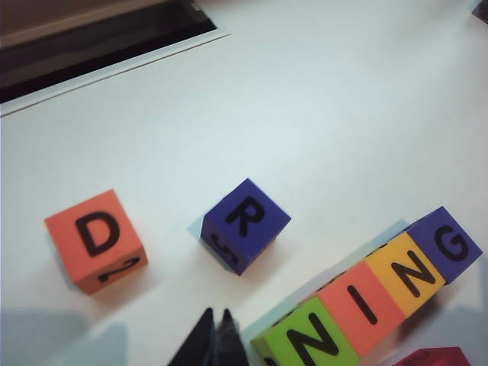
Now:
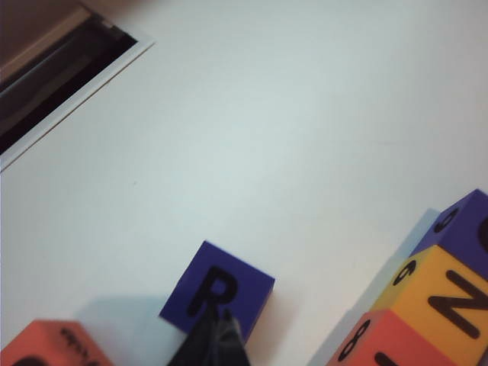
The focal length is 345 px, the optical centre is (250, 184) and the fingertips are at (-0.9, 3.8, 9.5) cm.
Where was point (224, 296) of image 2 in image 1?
[253, 217]
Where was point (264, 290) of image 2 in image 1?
[281, 224]
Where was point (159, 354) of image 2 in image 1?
[180, 256]
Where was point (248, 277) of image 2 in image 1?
[272, 212]
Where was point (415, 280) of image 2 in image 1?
[385, 251]
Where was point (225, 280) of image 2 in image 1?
[256, 208]
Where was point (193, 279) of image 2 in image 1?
[233, 201]
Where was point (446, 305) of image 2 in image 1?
[403, 271]
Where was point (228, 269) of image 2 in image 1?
[260, 202]
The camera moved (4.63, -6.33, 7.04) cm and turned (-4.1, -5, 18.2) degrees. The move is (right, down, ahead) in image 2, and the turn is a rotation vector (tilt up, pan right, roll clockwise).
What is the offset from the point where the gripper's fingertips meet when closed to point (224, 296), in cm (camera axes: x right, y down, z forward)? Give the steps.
Same point in image 1: (253, 217)
Lens distortion: small
Corrected for the turn = (253, 217) rotated by (4.1, 5, -18.2) degrees = (289, 185)
Disparity in y = 185 − 296 = -111 px
Pixels from centre = 185 − 184 = 1 px
Depth = (focal length × move down − pixels from centre × move ahead) ÷ disparity = (345 × (-6.33) − 1 × 7.04) ÷ (-111) = (-2183.85 − 7.04) ÷ (-111) = -2190.89 ÷ (-111) = 19.7 cm
Right of the camera = (x − centre x) × depth ÷ focal length = (224 − 250) × 19.7 ÷ 345 = -1.5 cm
Down from the camera = (y − centre y) × depth ÷ focal length = (296 − 184) × 19.7 ÷ 345 = 6.4 cm
Offset = (right, down, depth) − fingertips = (-1.5, 6.4, 19.7) − (-0.9, 3.8, 9.5) = (-0.6, 2.6, 10.2) cm
Between the fingers? no
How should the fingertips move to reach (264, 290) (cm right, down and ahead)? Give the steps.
Same point in image 1: (281, 224)
Lens distortion: small
Corrected for the turn = (281, 224) rotated by (4.1, 5, -18.2) degrees = (318, 183)
Disparity in y = 183 − 290 = -107 px
Pixels from centre = 183 − 184 = -1 px
Depth = (focal length × move down − pixels from centre × move ahead) ÷ disparity = (345 × (-6.33) − (-1) × 7.04) ÷ (-107) = (-2183.85 − (-7.04)) ÷ (-107) = -2176.81 ÷ (-107) = 20.3 cm
Right of the camera = (x − centre x) × depth ÷ focal length = (264 − 250) × 20.3 ÷ 345 = 0.8 cm
Down from the camera = (y − centre y) × depth ÷ focal length = (290 − 184) × 20.3 ÷ 345 = 6.2 cm
Offset = (right, down, depth) − fingertips = (0.8, 6.2, 20.3) − (-0.9, 3.8, 9.5) = (1.7, 2.4, 10.8) cm
Between the fingers? no
